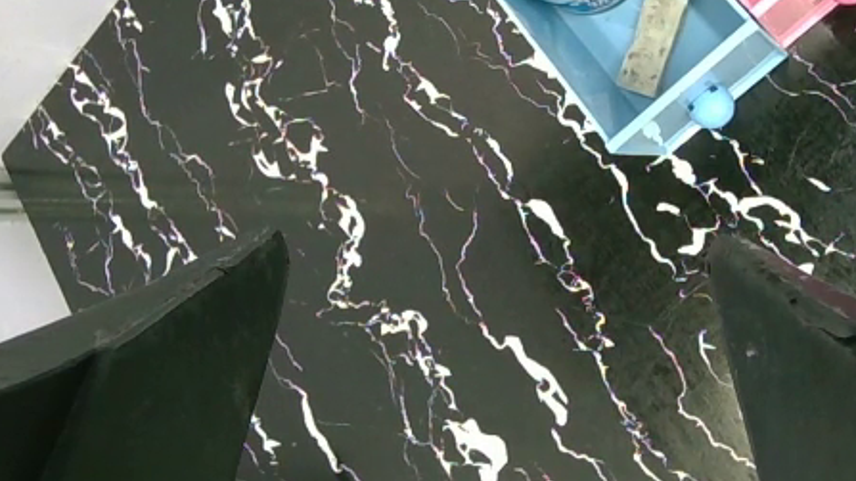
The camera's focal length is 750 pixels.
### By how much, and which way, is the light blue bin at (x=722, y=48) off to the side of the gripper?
The TCP must translate sideways to align with the light blue bin at (x=722, y=48), by 3.2 inches right.

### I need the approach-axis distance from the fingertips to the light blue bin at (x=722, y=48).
Looking down the gripper's axis, the fingertips are behind the light blue bin at (x=722, y=48) by 5.0 inches.

